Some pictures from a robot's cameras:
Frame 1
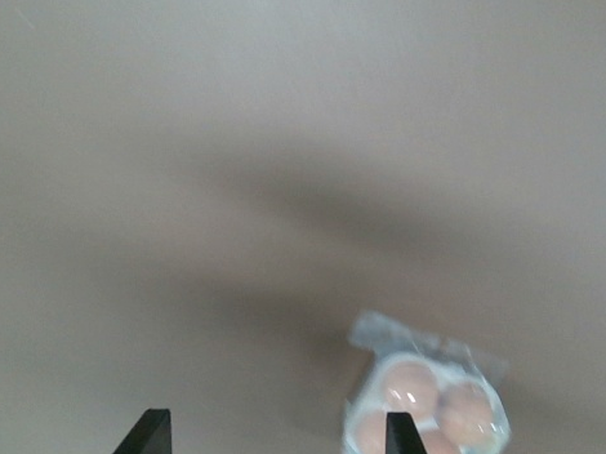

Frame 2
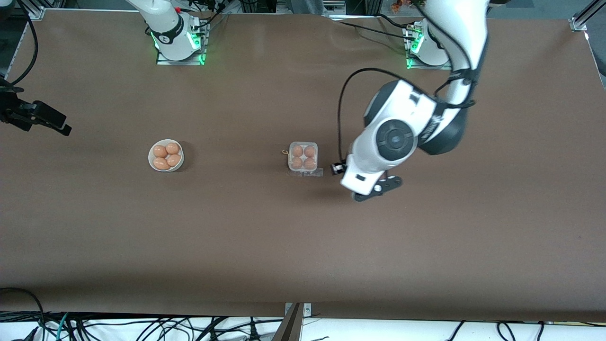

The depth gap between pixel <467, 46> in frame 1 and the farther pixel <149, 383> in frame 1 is 7.4 cm.
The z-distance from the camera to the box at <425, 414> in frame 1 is 36.3 cm.
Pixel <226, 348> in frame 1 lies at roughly 39.9 cm from the camera.
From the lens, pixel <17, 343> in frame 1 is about 39.8 cm away.
